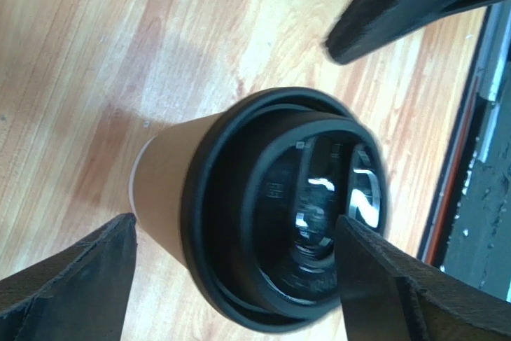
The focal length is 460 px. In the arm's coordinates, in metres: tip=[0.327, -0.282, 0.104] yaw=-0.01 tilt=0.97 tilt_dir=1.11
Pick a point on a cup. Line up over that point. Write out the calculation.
Cup: at (250, 174)
Where the gripper would land: (235, 230)
Gap right in the picture ≈ -0.003 m
Gap up in the picture ≈ 0.019 m
Picture right, in the arm's axes = (cos(yaw), sin(yaw)) = (cos(-0.01), sin(-0.01)) = (1.000, -0.010)
Picture up, in the arm's axes = (-sin(yaw), cos(yaw)) = (0.010, 1.000)
Move = gap right × picture right + gap up × picture up = -0.003 × (1.000, -0.010) + 0.019 × (0.010, 1.000) = (-0.003, 0.019) m
Goal = tip + move = (0.327, -0.282) + (-0.003, 0.019) = (0.324, -0.263) m
Length of the move = √((-0.003)² + 0.019²) = 0.019 m
Lined up to begin with (within 0.02 m)? 0.019 < 0.02, so yes
